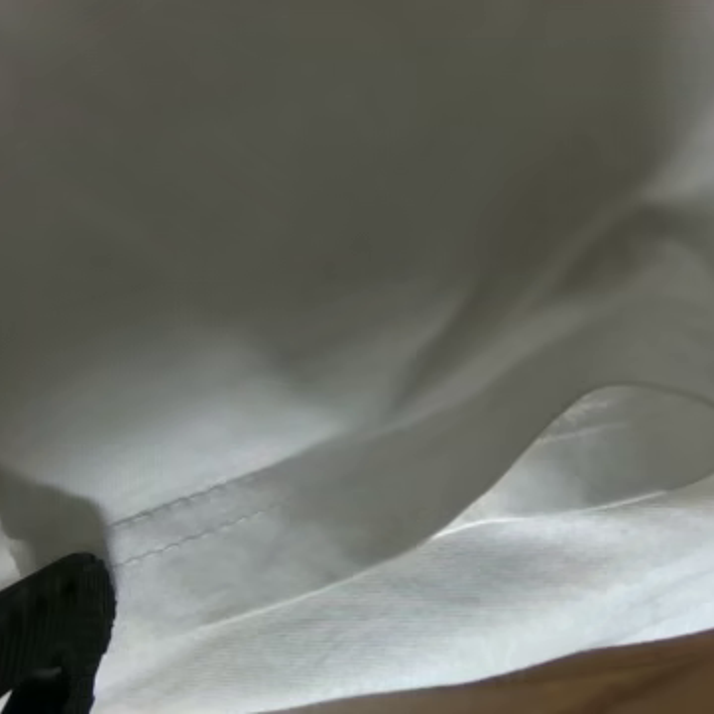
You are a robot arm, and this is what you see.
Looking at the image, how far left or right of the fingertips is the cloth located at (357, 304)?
1.0 centimeters to the left
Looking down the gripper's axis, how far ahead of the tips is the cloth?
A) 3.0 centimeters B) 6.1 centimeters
A
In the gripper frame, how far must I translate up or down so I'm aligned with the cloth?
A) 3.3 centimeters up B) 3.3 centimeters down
A
